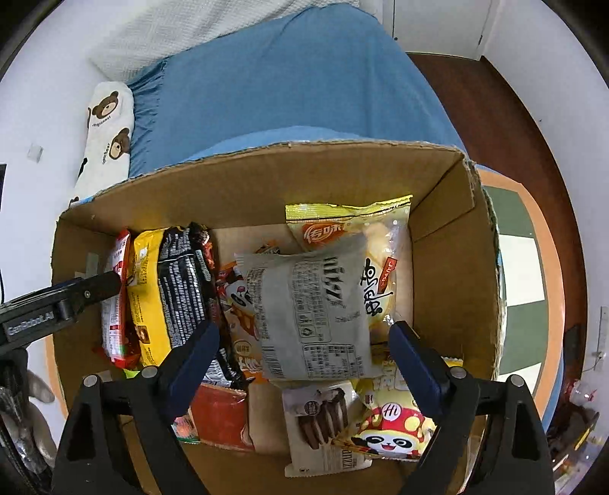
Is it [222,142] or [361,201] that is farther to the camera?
[222,142]

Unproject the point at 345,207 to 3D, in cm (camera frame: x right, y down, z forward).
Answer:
(3.0, -3.6, 16.3)

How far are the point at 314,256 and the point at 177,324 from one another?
138mm

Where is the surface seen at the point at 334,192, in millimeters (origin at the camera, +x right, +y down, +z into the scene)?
(21, -43, 148)

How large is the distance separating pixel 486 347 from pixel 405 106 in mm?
796

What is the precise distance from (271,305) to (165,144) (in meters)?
0.954

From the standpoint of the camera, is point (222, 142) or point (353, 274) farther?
point (222, 142)

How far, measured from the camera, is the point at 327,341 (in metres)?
0.128

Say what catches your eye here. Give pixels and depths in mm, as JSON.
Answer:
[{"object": "grey packet", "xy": [312, 312], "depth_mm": 130}]

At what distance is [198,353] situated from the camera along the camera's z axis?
85mm

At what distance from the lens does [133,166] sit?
2.497ft

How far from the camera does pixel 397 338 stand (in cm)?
9.7

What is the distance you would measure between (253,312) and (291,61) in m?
0.993

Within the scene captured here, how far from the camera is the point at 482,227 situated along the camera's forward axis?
0.093 meters

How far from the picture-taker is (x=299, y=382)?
165 mm

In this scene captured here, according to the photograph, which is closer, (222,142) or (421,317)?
(421,317)

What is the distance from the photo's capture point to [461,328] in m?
0.116

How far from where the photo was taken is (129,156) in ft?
2.474
